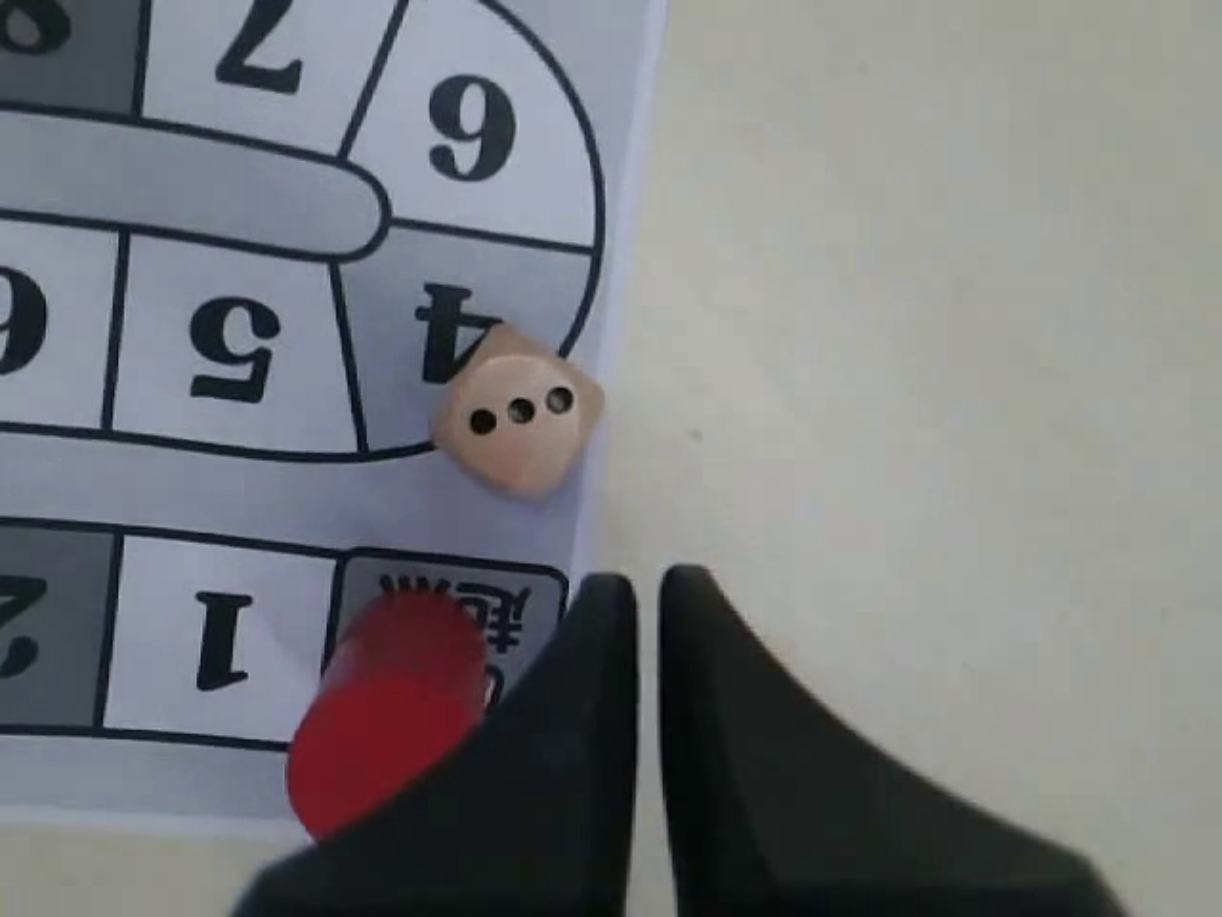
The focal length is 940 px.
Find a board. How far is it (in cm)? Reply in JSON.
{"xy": [277, 209], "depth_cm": 21.2}
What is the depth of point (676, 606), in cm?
10.4
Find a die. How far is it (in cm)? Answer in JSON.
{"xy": [516, 421], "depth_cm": 19.4}
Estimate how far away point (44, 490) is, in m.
0.21
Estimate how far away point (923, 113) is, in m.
0.23
